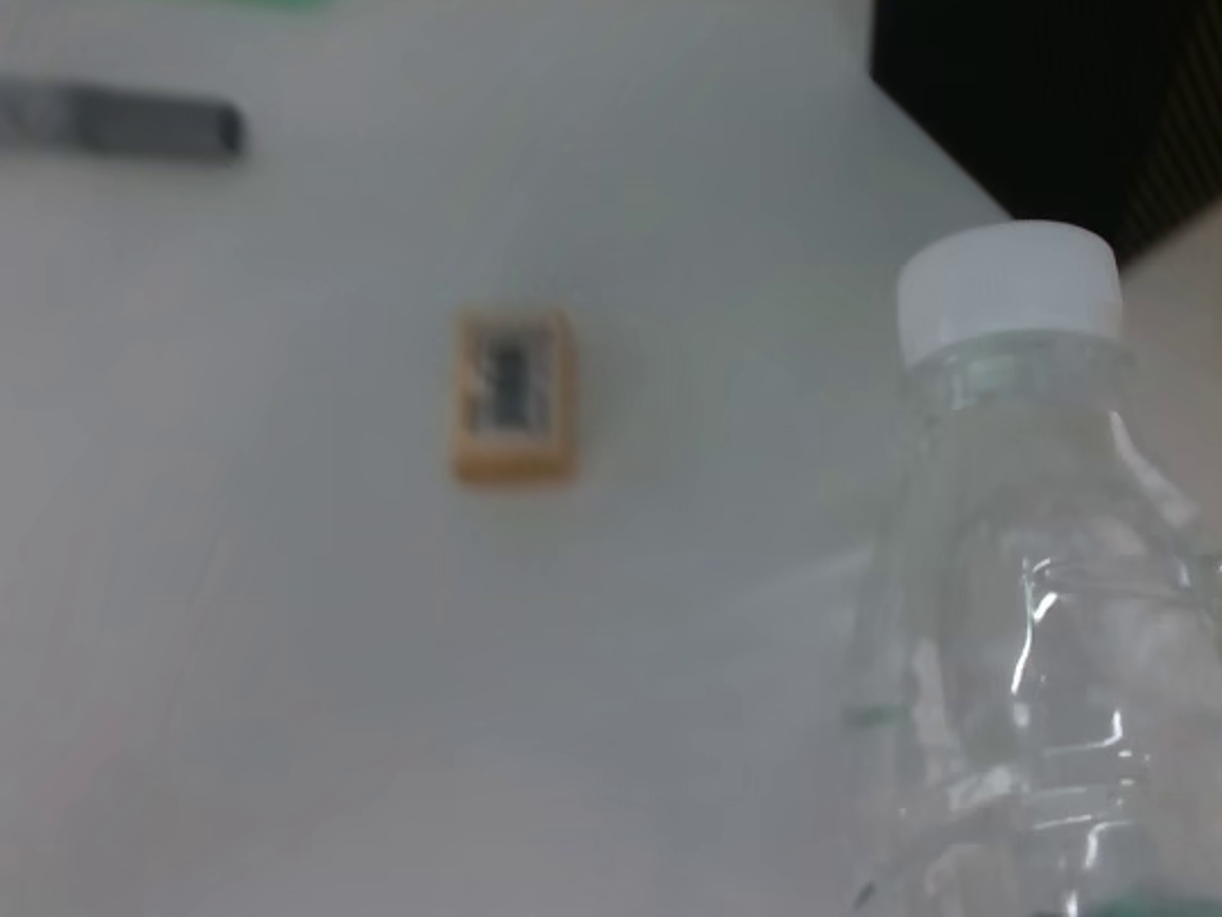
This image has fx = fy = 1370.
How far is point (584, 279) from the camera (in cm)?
28.6
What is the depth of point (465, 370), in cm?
26.3
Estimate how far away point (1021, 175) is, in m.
0.275
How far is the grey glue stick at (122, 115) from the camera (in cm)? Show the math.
Actual size ≈ 1.5 cm
Endpoints: (120, 157), (124, 90)
Apparent size = sqrt((124 - 120)^2 + (157 - 90)^2) = 67 px
Depth = focal length * actual size / apparent size = 1370 * 1.5 / 67 = 30.7 cm
